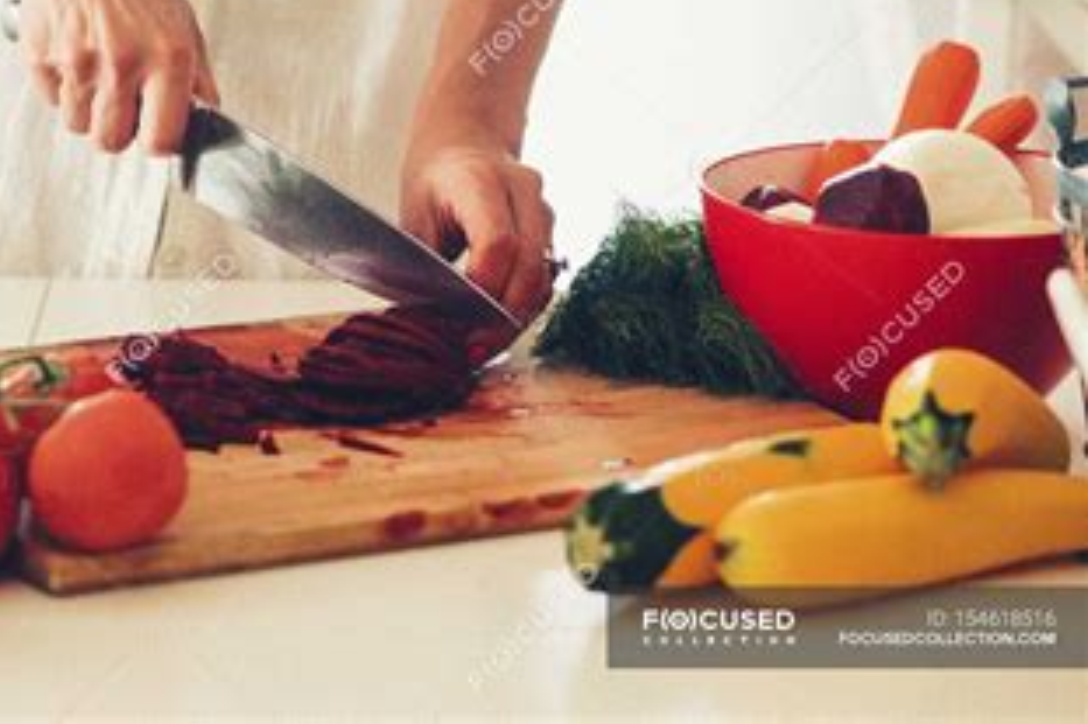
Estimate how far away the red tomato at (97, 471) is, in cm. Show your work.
Endpoints: (110, 389), (110, 552)
True size ~ 8.4 cm
Size in the image = 552 - 389 = 163 px
Focal length ~ 2370 px
Depth = focal length * true size / size in the image = 2370 * 8.4 / 163 = 122.1 cm
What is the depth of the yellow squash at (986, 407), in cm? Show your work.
Endpoints: (880, 433), (1067, 433)
True size ~ 9.7 cm
Size in the image = 1067 - 880 = 187 px
Depth = focal length * true size / size in the image = 2370 * 9.7 / 187 = 122.9 cm
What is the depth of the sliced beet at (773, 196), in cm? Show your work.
Endpoints: (740, 199), (807, 199)
True size ~ 4.4 cm
Size in the image = 807 - 740 = 67 px
Depth = focal length * true size / size in the image = 2370 * 4.4 / 67 = 155.6 cm
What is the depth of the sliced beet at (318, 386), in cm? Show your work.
Endpoints: (127, 384), (475, 346)
True size ~ 21.9 cm
Size in the image = sqrt((475 - 127)**2 + (384 - 346)**2) = 350 px
Depth = focal length * true size / size in the image = 2370 * 21.9 / 350 = 148.3 cm
